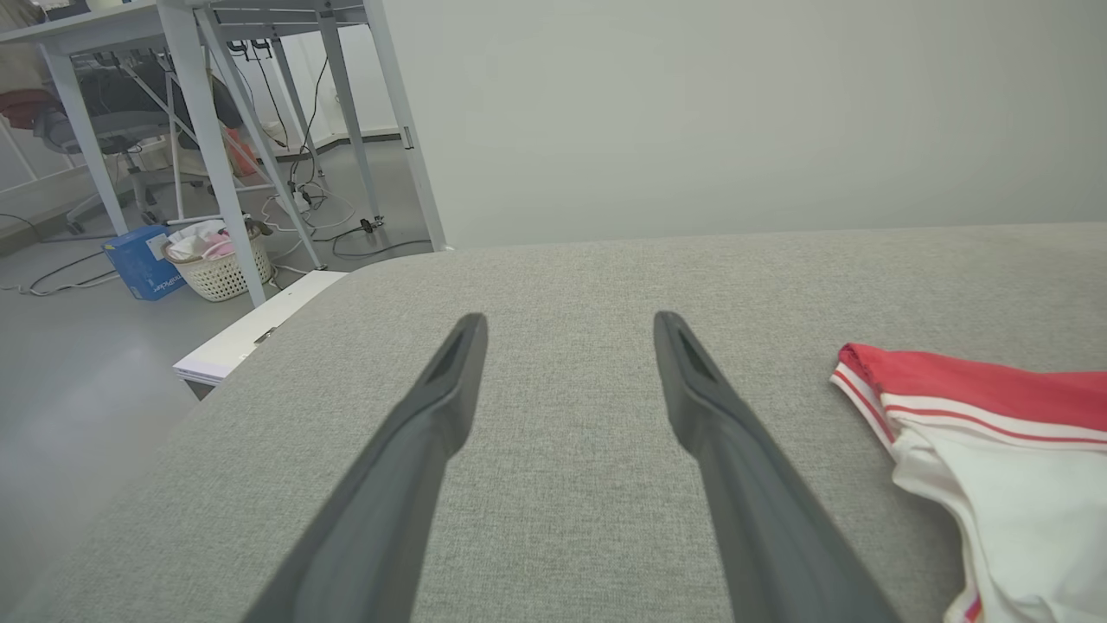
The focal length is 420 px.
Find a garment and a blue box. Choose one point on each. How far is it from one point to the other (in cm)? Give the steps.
Garment: pixel (989, 429), depth ≈ 19.4 cm
Blue box: pixel (151, 278), depth ≈ 131.6 cm
Offset across the image ≈ 151.8 cm
Depth offset = 131.6 − 19.4 = 112.2 cm
Distance = √(offset across the image² + depth offset²) = √(151.8² + 112.2²) = 188.8 cm
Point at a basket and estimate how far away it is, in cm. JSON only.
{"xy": [213, 275], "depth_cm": 120.4}
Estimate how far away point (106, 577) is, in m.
0.211
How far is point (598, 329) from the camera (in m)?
0.323
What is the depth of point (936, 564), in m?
0.169
